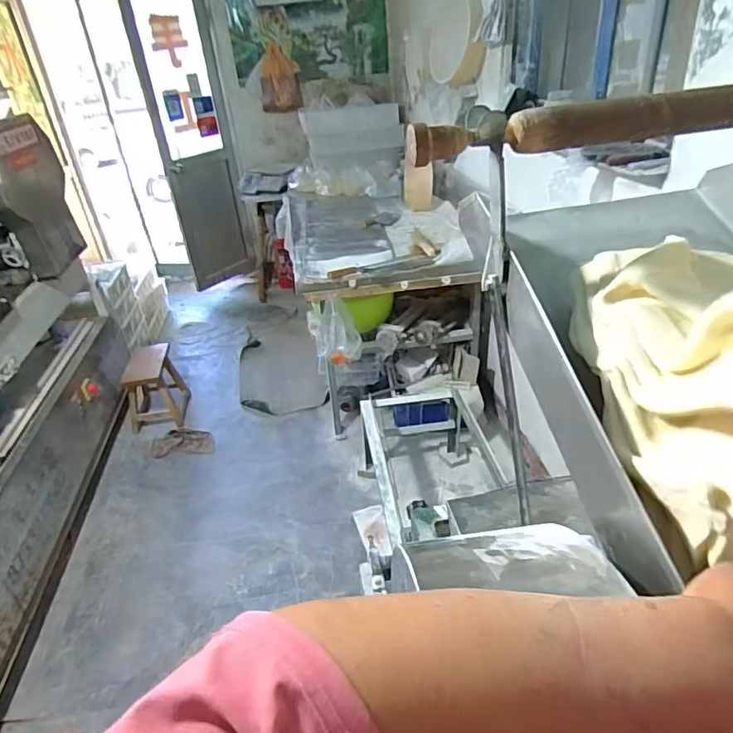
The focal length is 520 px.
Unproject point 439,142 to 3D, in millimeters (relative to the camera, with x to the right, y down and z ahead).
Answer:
(56, -171, 396)

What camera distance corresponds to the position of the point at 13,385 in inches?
65.00

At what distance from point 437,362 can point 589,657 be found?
198.0 cm

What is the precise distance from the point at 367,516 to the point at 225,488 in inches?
21.77

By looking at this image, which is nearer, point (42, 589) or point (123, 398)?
point (42, 589)

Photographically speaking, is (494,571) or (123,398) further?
(123,398)

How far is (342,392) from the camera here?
87.78 inches

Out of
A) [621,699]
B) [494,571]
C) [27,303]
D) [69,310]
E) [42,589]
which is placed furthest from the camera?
[69,310]

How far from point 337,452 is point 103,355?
3.554 ft

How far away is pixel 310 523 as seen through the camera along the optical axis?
6.003 feet

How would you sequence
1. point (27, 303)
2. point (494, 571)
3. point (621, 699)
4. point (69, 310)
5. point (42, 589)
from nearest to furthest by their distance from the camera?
1. point (621, 699)
2. point (494, 571)
3. point (42, 589)
4. point (27, 303)
5. point (69, 310)

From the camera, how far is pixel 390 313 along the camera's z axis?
2096 mm

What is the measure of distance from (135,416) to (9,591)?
0.949m

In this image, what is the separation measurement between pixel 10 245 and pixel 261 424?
111.1cm

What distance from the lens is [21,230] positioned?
1.774m

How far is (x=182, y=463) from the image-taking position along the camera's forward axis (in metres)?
2.031

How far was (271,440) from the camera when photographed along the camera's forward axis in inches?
81.47

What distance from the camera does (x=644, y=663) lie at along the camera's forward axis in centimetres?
20.9

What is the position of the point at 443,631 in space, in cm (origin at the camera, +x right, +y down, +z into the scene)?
(3.1, 10.9, 21.3)

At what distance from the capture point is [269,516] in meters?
1.849

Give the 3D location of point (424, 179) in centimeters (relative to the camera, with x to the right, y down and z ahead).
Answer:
(25.4, -81.3, 226.0)

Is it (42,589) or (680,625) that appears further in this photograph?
(42,589)

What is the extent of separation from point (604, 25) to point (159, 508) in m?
1.974
